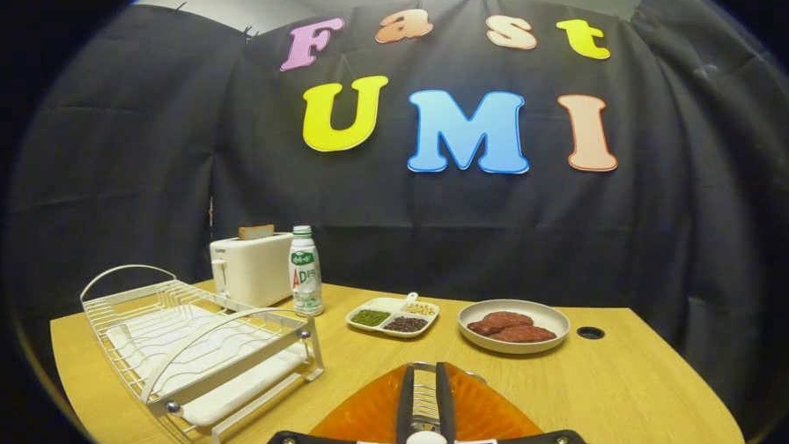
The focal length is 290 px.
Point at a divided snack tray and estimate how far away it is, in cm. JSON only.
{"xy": [393, 316], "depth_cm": 50.9}
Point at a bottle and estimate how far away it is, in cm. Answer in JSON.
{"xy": [306, 270], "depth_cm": 49.9}
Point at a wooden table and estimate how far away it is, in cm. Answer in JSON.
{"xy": [632, 400], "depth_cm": 22.3}
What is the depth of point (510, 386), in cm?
30.1
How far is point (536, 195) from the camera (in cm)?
72.5
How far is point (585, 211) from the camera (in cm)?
70.3
